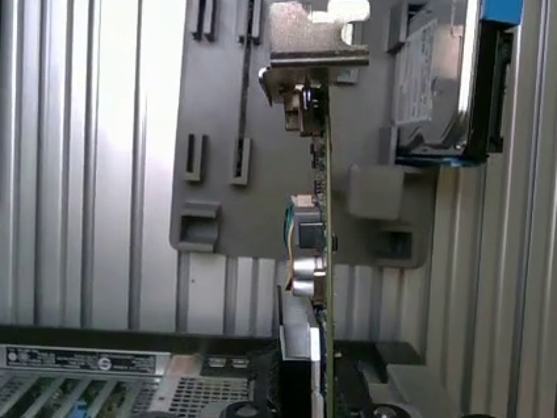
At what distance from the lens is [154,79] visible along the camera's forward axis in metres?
0.407

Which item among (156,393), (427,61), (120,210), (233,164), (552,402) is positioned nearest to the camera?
(427,61)

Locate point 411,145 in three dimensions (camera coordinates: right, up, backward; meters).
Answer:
(0.090, 0.043, -0.351)

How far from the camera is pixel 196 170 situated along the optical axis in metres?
0.388

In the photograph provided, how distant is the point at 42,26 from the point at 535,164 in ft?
1.367

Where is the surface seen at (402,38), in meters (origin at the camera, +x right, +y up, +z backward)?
(0.089, 0.123, -0.367)

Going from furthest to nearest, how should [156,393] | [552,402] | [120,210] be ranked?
[552,402], [120,210], [156,393]

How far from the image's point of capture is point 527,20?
413 millimetres

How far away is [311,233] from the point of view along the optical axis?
0.139 metres

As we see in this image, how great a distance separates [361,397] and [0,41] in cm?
41.3

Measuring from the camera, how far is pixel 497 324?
1.451 feet

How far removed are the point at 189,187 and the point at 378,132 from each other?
0.513 feet

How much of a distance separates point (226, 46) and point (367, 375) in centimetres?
27.4

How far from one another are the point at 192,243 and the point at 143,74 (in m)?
0.143

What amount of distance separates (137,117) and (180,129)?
39mm

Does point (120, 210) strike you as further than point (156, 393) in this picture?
Yes

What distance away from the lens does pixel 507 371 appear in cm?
44.6

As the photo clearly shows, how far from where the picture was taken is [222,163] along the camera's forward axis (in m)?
0.409

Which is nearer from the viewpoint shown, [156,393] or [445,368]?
[156,393]

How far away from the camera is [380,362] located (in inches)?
15.55

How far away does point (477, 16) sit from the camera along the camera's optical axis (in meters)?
0.260

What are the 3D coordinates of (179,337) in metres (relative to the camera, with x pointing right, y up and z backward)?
(-0.079, -0.101, -0.415)

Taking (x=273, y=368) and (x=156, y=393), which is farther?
(x=156, y=393)
